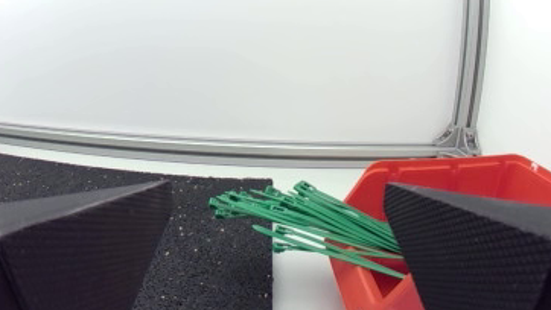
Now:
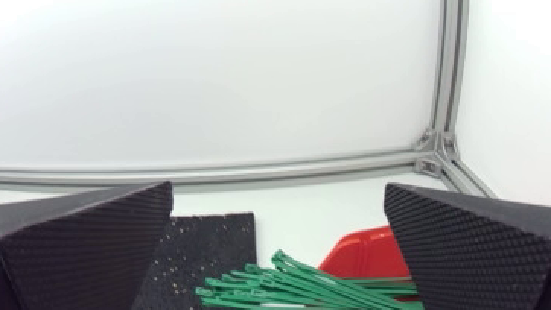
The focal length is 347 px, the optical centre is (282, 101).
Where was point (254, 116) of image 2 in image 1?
[281, 92]
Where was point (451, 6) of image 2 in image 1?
[472, 3]
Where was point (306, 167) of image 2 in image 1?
[327, 148]
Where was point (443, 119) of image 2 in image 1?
[465, 115]
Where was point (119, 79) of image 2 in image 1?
[154, 42]
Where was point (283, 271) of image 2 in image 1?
[306, 197]
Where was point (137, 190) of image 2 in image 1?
on the gripper
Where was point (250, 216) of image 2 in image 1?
[269, 181]
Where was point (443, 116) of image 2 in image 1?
[465, 112]
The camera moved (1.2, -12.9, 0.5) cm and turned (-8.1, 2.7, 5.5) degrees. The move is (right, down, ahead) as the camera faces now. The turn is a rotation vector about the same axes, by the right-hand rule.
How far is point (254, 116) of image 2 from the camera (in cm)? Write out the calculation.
Same point in image 1: (281, 92)
Lens distortion: small
With the camera's turn undone = (281, 92) rotated by (8.1, -2.7, -5.5) degrees = (261, 43)
Shift in y = 43 − 116 = -73 px
Pixels from centre = 43 − 101 = -58 px
Depth = (focal length × move down − pixels from centre × move ahead) / shift = (347 × (-12.9) − (-58) × 0.5) / (-73) = (-4476.3 − (-29)) / (-73) = -4447.3 / (-73) = 60.9 cm
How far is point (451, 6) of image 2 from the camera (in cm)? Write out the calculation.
Same point in image 1: (472, 3)
Lens distortion: too large to triangulate
Depth ≈ 54.0 cm
